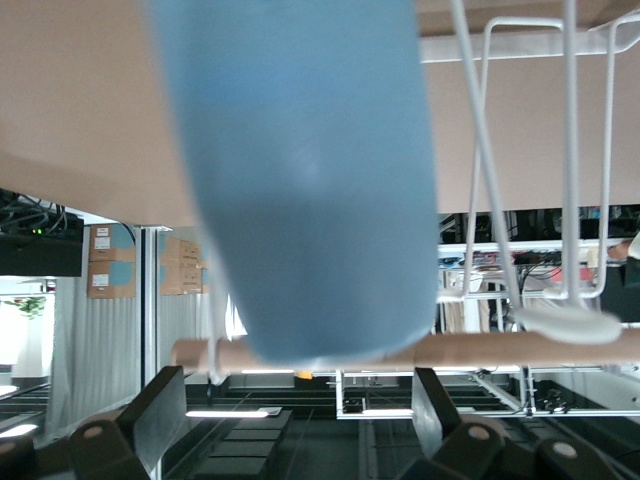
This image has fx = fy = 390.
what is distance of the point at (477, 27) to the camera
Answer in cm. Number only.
21.9

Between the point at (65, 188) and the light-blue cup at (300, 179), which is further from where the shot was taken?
point at (65, 188)

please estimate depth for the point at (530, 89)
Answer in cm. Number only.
29.5

